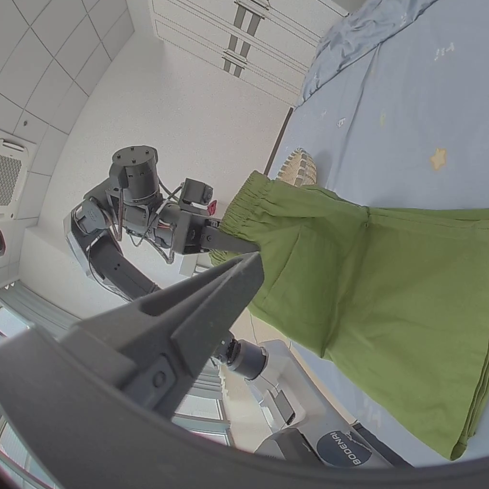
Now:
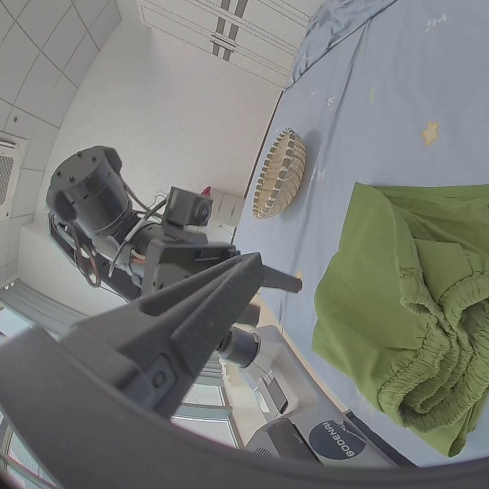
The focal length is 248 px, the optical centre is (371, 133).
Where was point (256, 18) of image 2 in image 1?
[268, 37]
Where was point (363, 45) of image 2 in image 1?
[373, 69]
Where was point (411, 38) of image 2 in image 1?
[421, 65]
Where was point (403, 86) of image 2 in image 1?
[412, 112]
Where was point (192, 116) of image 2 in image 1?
[202, 129]
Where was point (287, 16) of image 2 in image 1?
[299, 35]
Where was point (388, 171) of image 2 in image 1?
[398, 193]
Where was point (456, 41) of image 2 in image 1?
[463, 70]
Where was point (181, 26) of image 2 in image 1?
[194, 42]
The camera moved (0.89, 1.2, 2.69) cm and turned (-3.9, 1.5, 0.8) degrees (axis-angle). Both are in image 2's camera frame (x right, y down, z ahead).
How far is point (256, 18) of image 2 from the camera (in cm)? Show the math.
Same point in image 1: (268, 37)
Lens distortion: too large to triangulate
Depth by eye ≈ 166.0 cm
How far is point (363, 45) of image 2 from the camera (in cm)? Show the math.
Same point in image 1: (373, 69)
Lens distortion: small
Corrected for the turn = (373, 69) rotated by (3.9, -1.5, -0.8) degrees = (365, 51)
Shift in y = 51 − 45 = 6 px, too small to triangulate
Depth by eye ≈ 71.4 cm
